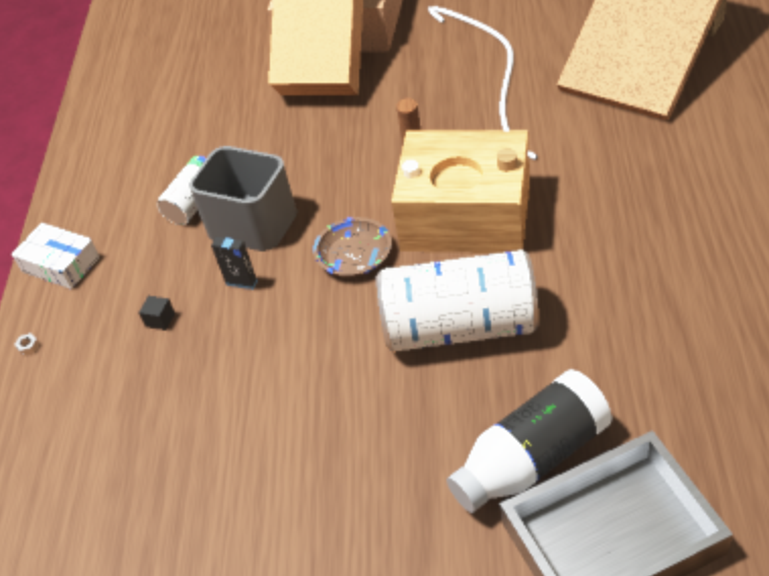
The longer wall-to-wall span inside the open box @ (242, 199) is 6.7 centimeters.
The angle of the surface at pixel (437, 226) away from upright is 0 deg.
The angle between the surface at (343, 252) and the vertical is 89 deg.
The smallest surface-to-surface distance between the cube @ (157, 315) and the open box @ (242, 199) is 8.8 centimeters.
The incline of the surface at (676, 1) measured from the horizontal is 28 deg.
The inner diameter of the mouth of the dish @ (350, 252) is 6.2 centimeters.
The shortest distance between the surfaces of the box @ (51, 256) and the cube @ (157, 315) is 8.8 centimeters.
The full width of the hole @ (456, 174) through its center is 4.5 centimeters.
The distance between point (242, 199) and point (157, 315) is 12.3 centimeters.
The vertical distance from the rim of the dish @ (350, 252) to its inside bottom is 1.0 centimeters.
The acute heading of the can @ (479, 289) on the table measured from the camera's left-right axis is 3 deg.
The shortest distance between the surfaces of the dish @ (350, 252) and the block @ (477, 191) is 0.6 centimeters.
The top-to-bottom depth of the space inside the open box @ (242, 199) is 5.7 centimeters.
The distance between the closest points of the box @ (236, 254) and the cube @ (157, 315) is 5.0 centimeters.
